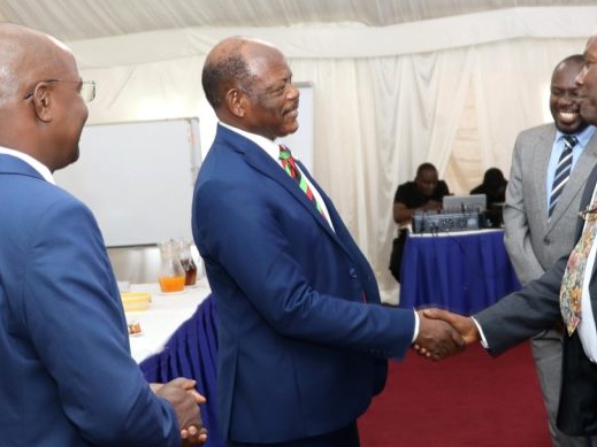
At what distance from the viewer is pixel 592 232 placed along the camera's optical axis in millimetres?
2391

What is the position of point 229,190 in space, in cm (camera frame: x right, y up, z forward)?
(-17, 8, 236)

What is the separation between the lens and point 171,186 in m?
9.77

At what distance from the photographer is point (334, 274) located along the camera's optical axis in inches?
98.5

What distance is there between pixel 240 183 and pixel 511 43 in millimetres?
8574

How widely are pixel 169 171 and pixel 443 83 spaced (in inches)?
124

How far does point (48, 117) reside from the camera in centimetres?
168

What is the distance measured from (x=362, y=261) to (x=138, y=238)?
7.37 metres

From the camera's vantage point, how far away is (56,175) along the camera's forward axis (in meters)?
10.0

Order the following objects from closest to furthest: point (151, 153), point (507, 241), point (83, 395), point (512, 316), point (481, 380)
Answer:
point (83, 395), point (512, 316), point (507, 241), point (481, 380), point (151, 153)

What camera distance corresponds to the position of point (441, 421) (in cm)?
569

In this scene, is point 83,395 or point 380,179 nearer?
point 83,395

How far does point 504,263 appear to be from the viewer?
25.7ft

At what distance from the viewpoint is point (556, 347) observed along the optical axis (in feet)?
12.5

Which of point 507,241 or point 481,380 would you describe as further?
point 481,380

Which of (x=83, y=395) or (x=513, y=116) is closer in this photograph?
(x=83, y=395)

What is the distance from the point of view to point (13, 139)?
1.64m

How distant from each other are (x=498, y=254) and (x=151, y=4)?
4.75m

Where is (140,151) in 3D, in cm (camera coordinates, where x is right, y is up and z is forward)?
(-161, 74, 988)

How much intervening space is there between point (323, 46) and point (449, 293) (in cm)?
378

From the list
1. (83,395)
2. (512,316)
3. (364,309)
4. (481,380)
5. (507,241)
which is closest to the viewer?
(83,395)

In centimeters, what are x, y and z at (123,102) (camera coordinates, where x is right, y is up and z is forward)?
(-196, 136, 1087)

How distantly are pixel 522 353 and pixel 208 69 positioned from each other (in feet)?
18.2
